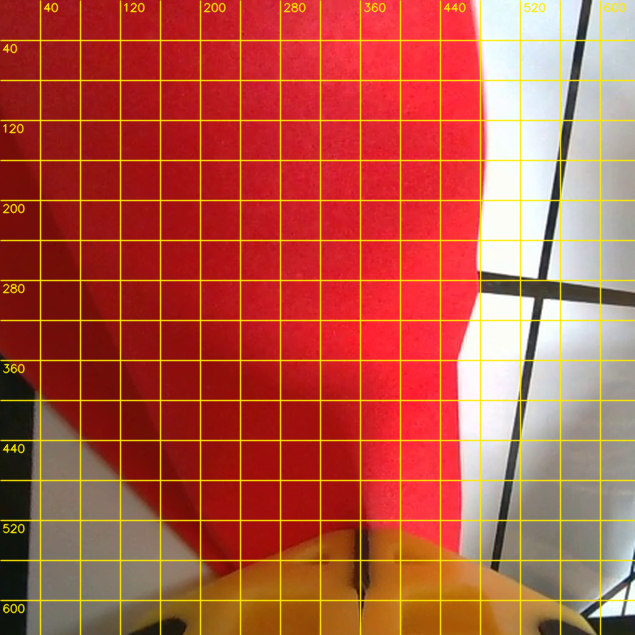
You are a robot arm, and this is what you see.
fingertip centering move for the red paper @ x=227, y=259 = Left 2 cm and up 5 cm.
